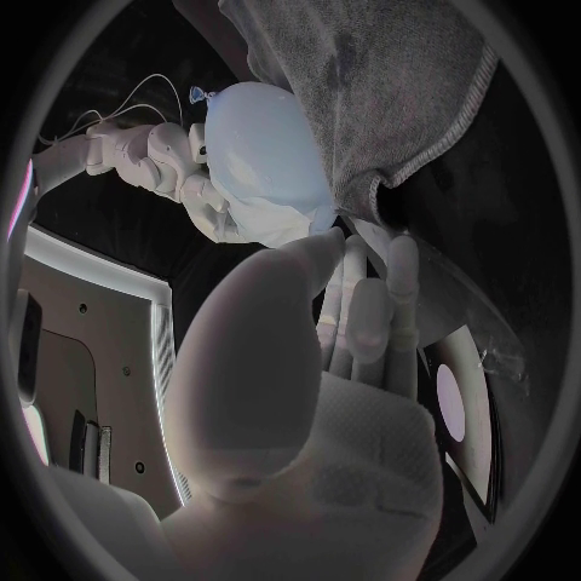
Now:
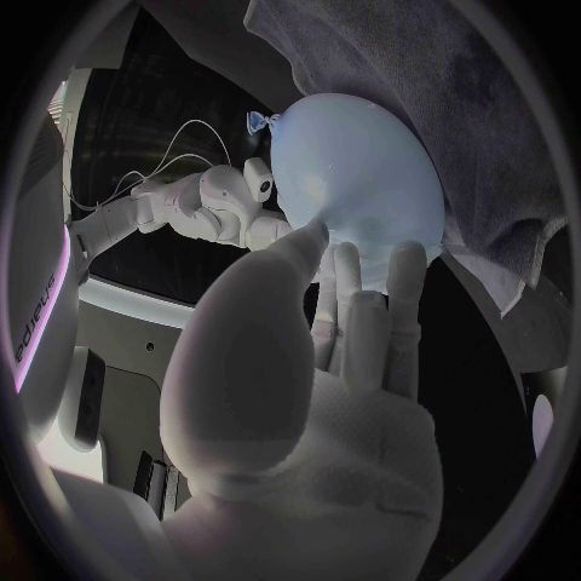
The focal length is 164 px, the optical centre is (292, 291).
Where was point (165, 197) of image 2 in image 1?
[116, 142]
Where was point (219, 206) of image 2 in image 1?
[162, 159]
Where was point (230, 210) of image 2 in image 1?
[171, 164]
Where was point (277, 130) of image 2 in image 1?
[212, 105]
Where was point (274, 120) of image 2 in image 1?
[210, 96]
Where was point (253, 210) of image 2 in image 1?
[190, 168]
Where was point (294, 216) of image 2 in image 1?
[213, 168]
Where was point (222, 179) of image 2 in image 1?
[168, 136]
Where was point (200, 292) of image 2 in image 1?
[137, 251]
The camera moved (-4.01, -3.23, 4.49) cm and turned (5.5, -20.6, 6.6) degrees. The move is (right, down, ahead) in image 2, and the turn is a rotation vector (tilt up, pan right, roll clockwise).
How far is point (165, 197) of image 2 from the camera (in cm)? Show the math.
Same point in image 1: (116, 142)
Lens distortion: too large to triangulate
Depth ≈ 27.0 cm
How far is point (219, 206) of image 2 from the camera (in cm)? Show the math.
Same point in image 1: (162, 159)
Lens distortion: too large to triangulate
Depth ≈ 23.5 cm
